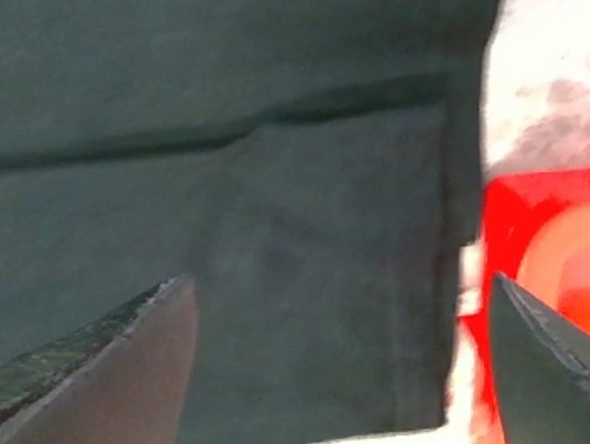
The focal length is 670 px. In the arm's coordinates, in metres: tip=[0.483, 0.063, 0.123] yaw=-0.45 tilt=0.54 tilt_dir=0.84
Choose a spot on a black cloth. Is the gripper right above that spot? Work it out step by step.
Black cloth: pixel (76, 103)
Where the gripper would land: (305, 163)
Offset right in the picture ≈ -0.076 m
Offset up in the picture ≈ 0.027 m
Picture right, in the arm's axes = (cos(yaw), sin(yaw)) = (cos(-0.45), sin(-0.45)) = (0.900, -0.435)
Picture up, in the arm's axes = (-sin(yaw), cos(yaw)) = (0.435, 0.900)
Move = offset right × picture right + offset up × picture up = -0.076 × (0.900, -0.435) + 0.027 × (0.435, 0.900) = (-0.057, 0.057) m
Goal = tip + move = (0.483, 0.063) + (-0.057, 0.057) = (0.426, 0.120) m
Length of the move = √((-0.057)² + 0.057²) = 0.081 m
Lined up (within 0.02 m)? 0.081 ≥ 0.02, so no
